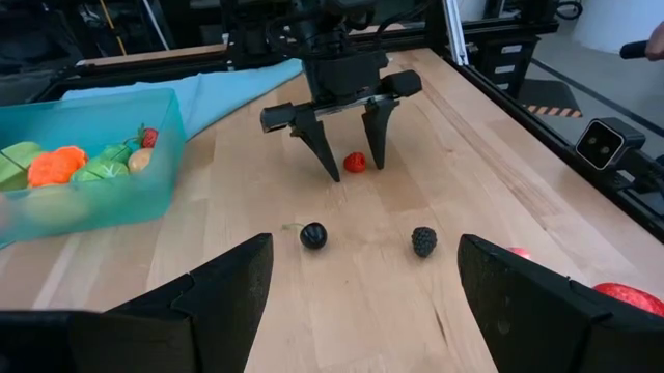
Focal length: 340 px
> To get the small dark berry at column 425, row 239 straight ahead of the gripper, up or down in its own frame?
down
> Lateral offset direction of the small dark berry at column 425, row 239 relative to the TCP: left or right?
right
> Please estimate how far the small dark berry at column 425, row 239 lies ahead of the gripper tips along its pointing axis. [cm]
17 cm
